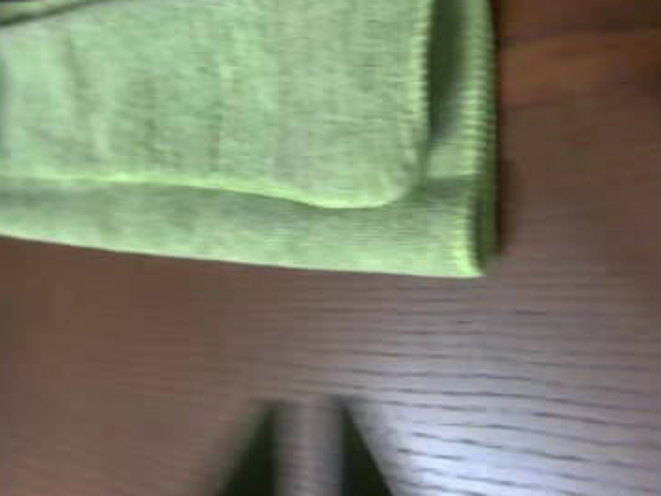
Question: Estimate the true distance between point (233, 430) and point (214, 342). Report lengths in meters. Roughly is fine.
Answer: It comes to 0.04m.

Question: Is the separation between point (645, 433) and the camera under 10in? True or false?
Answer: true

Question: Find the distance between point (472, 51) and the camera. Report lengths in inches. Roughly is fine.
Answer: 7in, roughly.

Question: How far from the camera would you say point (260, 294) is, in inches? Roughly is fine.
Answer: That's 9in.

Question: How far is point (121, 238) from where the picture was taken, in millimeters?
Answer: Depth: 247mm.

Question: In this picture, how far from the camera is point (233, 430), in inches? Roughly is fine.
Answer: Estimated at 10in.

